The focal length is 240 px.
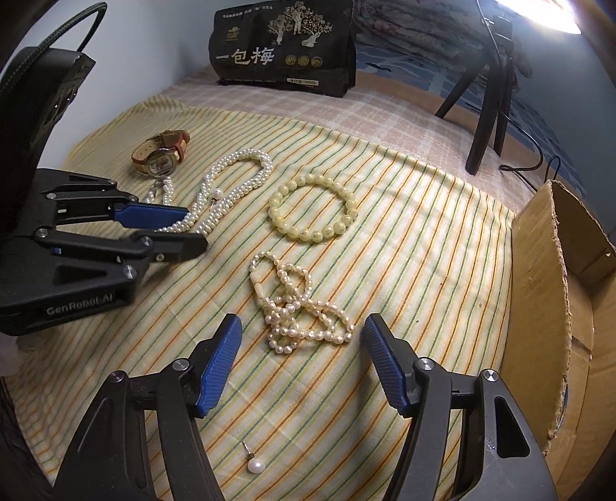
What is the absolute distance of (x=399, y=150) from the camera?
0.198 m

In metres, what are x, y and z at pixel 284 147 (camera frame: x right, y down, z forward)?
(-0.017, -0.097, 0.196)

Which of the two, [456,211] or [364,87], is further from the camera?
[364,87]

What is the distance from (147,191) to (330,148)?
0.171 metres

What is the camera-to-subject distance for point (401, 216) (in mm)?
154

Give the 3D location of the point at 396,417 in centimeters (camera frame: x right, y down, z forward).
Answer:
(4.7, 8.1, 9.2)

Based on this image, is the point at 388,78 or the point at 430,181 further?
the point at 388,78

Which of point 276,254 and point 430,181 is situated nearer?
point 276,254

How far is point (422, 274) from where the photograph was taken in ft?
0.434

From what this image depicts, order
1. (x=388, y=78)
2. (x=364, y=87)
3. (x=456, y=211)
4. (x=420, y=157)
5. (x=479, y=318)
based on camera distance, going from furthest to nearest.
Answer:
1. (x=388, y=78)
2. (x=364, y=87)
3. (x=420, y=157)
4. (x=456, y=211)
5. (x=479, y=318)

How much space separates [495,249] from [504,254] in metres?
0.011

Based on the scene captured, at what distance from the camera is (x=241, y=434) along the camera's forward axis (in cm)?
9.0

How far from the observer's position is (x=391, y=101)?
26.5cm

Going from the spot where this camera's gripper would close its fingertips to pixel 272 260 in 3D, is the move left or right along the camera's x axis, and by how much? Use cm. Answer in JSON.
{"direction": "left", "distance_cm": 1.9}

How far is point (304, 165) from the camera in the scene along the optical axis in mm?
180

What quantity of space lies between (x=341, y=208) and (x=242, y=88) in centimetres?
28.7

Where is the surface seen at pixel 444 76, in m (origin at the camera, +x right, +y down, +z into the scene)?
(0.434, -0.553, 0.471)

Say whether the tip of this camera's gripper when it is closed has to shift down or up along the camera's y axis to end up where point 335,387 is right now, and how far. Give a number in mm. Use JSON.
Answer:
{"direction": "down", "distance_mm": 28}

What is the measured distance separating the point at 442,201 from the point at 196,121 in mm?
277

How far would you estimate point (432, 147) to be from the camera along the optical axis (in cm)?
20.7

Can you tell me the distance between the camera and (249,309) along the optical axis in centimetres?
12.5

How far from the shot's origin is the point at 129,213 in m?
0.123

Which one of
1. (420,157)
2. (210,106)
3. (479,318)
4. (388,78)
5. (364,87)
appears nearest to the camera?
(479,318)

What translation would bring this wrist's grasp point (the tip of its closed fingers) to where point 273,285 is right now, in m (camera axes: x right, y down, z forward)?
(-0.018, -0.020, 0.002)

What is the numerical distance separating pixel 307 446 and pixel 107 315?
0.493 ft

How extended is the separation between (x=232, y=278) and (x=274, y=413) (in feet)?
0.257

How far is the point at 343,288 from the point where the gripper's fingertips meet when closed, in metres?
0.028
